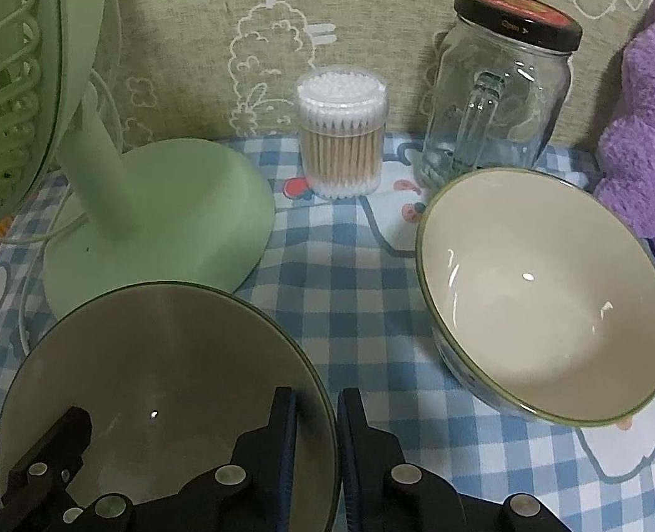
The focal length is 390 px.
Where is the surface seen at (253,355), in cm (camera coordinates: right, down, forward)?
(-2.6, 3.1, 12.9)

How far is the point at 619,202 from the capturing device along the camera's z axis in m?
0.221

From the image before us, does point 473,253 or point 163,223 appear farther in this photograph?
point 163,223

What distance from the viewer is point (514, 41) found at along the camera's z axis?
0.148 m

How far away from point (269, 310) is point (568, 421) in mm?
155

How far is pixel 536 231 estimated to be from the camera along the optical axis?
0.175 metres

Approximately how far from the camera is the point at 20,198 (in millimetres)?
100

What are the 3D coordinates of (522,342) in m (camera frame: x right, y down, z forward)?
(0.098, 0.036, 0.173)

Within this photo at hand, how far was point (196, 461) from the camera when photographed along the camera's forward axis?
0.470 ft

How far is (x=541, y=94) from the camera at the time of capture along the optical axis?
16.6 cm

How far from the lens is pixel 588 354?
0.510 feet

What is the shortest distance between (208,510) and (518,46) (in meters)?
0.213

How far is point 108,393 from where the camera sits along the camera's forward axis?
5.43 inches

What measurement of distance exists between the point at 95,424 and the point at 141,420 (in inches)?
0.85

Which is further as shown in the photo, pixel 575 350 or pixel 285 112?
pixel 285 112

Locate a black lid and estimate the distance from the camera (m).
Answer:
[518, 22], 0.139 m

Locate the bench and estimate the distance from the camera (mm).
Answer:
[355, 312], 205 mm

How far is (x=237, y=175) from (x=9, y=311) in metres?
0.195

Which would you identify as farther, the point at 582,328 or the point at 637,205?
the point at 637,205
